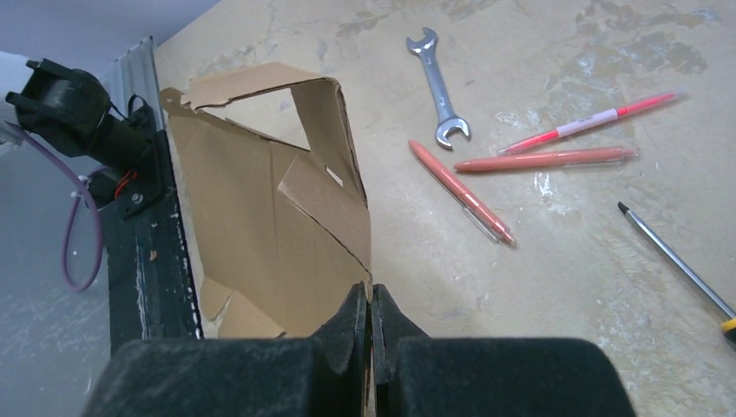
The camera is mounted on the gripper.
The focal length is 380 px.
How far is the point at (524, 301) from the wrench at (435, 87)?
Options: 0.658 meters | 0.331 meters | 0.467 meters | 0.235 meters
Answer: 0.235 meters
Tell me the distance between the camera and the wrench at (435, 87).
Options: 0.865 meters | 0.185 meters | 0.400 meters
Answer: 0.400 meters
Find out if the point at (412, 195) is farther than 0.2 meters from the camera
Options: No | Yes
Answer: Yes
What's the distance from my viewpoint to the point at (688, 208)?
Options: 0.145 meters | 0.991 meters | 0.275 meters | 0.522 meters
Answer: 0.275 meters
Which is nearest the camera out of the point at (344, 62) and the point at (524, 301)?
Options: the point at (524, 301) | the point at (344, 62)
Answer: the point at (524, 301)
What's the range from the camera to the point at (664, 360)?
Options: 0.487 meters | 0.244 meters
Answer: 0.244 meters
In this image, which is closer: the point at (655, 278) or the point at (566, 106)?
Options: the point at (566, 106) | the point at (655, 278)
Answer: the point at (655, 278)
